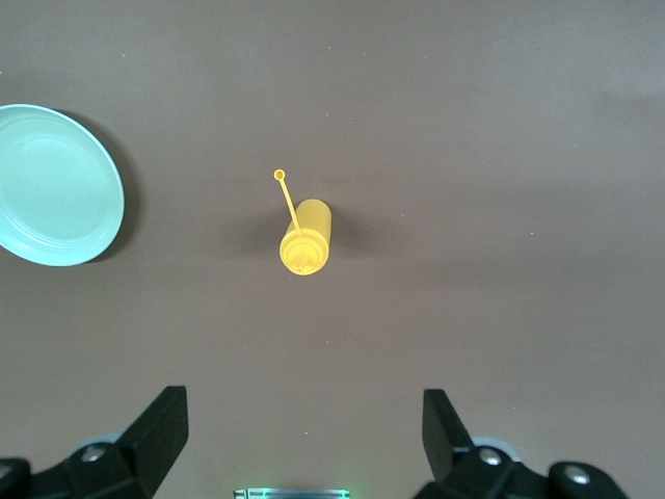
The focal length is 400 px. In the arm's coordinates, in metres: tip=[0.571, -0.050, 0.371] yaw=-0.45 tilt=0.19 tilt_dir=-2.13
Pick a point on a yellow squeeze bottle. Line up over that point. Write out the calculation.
Yellow squeeze bottle: at (306, 241)
Spot straight below the gripper: (325, 240)
Offset right in the picture ≈ -0.017 m
Offset up in the picture ≈ 0.004 m
Picture right, in the arm's axes = (cos(yaw), sin(yaw)) = (cos(-0.45), sin(-0.45)) = (0.900, -0.435)
Picture up, in the arm's axes = (-sin(yaw), cos(yaw)) = (0.435, 0.900)
Move = offset right × picture right + offset up × picture up = -0.017 × (0.900, -0.435) + 0.004 × (0.435, 0.900) = (-0.014, 0.011) m
New position = tip + move = (0.571, -0.050) + (-0.014, 0.011) = (0.557, -0.039) m
Distance to move = √((-0.014)² + 0.011²) = 0.018 m
Lined up before moving (within 0.02 m)? 0.018 < 0.02, so yes
